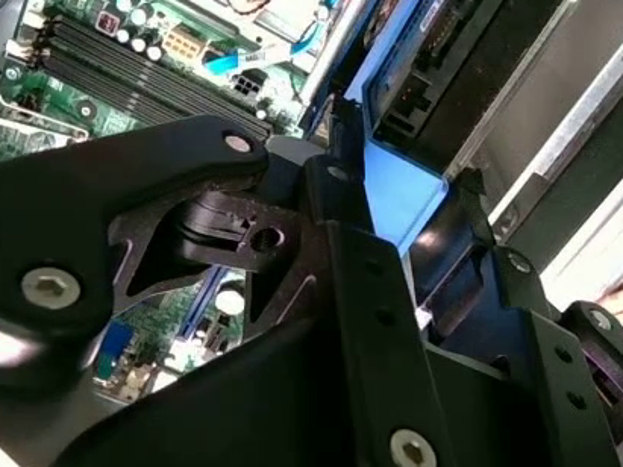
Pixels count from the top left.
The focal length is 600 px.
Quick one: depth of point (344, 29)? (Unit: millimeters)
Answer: 196 millimeters
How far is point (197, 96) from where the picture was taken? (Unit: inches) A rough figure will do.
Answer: 13 inches
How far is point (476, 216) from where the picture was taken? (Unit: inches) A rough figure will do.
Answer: 5 inches
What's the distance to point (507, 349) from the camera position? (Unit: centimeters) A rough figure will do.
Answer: 10 centimeters
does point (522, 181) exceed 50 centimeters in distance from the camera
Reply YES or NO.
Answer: NO
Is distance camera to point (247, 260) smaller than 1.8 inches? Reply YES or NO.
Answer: NO
